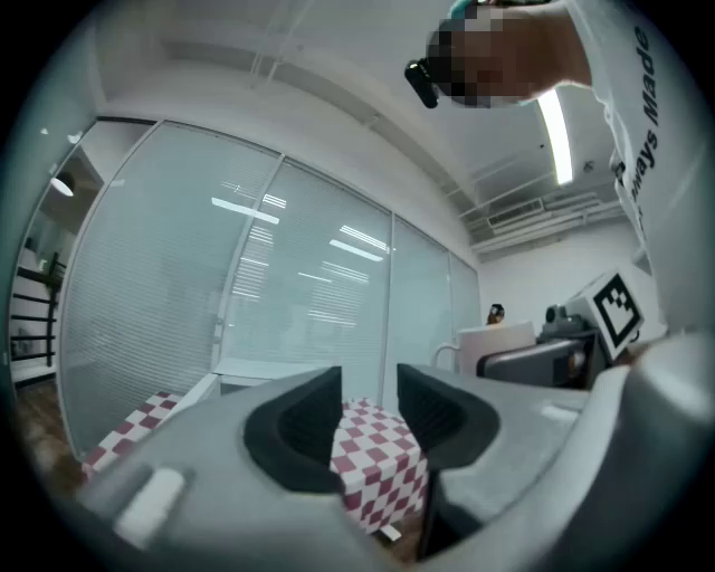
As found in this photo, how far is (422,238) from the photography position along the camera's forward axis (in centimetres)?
204.5

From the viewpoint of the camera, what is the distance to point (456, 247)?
2575mm

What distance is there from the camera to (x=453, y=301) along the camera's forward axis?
223.2 centimetres

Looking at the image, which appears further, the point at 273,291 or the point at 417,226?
the point at 417,226

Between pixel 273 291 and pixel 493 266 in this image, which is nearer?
pixel 273 291

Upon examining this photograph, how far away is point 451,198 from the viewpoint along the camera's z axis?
109.69 inches

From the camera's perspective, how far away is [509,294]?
2646mm

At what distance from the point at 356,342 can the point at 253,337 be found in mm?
737

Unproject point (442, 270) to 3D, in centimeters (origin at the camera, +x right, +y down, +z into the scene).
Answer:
(113.3, -19.4, 219.1)

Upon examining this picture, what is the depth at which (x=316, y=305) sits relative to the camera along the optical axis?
1.133 metres

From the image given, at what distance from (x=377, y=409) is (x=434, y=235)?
217.8 centimetres

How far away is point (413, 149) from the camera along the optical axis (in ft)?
6.863

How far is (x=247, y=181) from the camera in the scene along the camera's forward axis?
0.949m

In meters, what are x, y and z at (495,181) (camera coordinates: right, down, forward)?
(2.381, -1.835, 2.234)

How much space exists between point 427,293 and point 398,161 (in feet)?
6.278

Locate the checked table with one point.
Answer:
[378, 464]

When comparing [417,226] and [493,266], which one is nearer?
[417,226]

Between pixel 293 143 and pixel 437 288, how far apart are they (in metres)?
2.253
